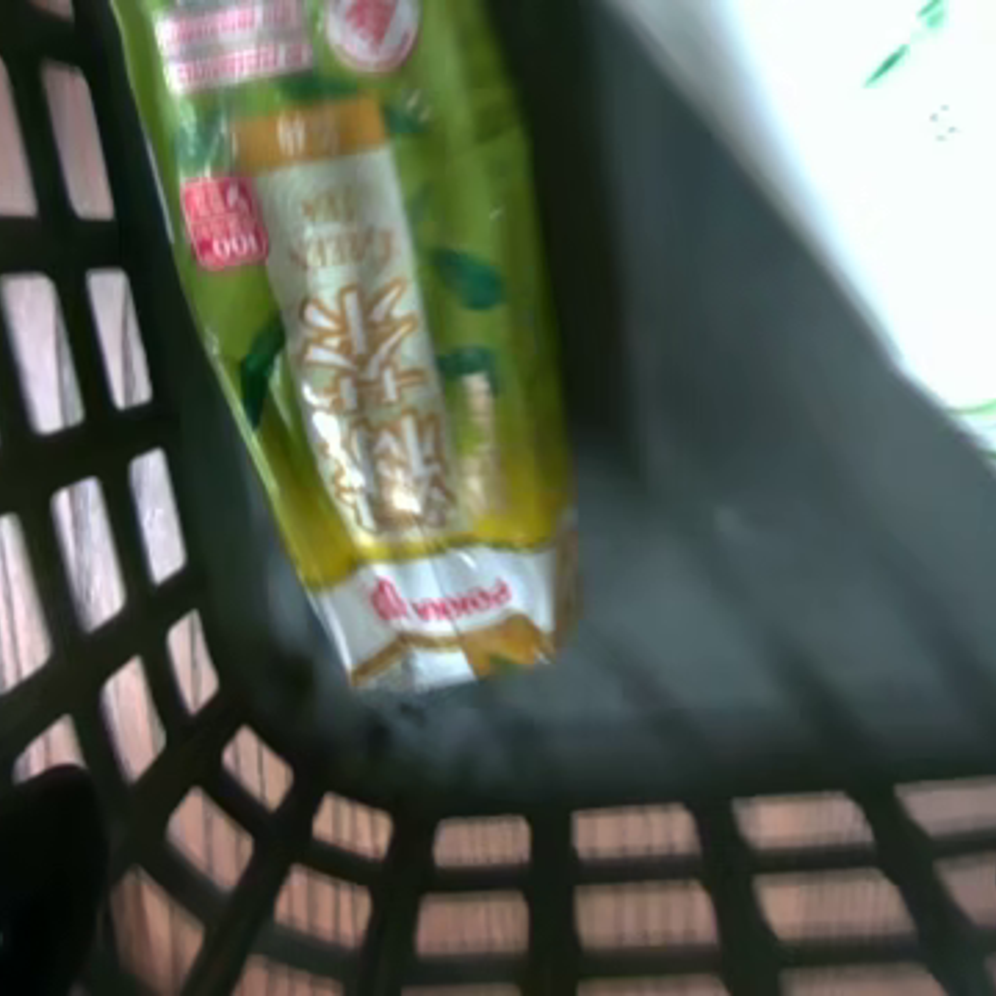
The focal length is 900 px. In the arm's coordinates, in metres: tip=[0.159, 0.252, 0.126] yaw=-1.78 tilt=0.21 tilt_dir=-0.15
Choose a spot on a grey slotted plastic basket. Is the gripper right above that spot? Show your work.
Grey slotted plastic basket: pixel (690, 814)
Going straight down, the gripper lands at: (539, 575)
Gap right in the image ≈ 0.034 m
Gap up in the image ≈ -0.060 m
Image right, in the arm's axes = (cos(yaw), sin(yaw)) = (cos(-1.78), sin(-1.78)) = (-0.208, -0.978)
Image up, in the arm's axes = (-sin(yaw), cos(yaw)) = (0.978, -0.208)
Move = gap right × image right + gap up × image up = 0.034 × (-0.208, -0.978) + (-0.060) × (0.978, -0.208) = (-0.066, -0.021) m
New position = tip + move = (0.159, 0.252) + (-0.066, -0.021) = (0.093, 0.231) m
Distance to move = √((-0.066)² + (-0.021)²) = 0.069 m
Lined up (within 0.02 m)? 0.069 ≥ 0.02, so no
